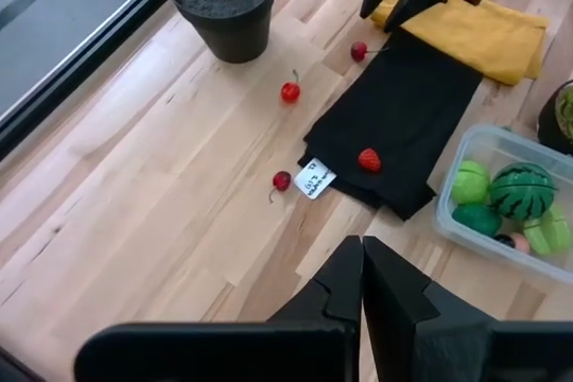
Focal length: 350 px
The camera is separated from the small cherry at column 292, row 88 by 43.3 cm.
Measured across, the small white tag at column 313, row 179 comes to 4.0 cm.
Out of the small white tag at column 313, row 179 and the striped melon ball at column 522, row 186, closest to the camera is the striped melon ball.
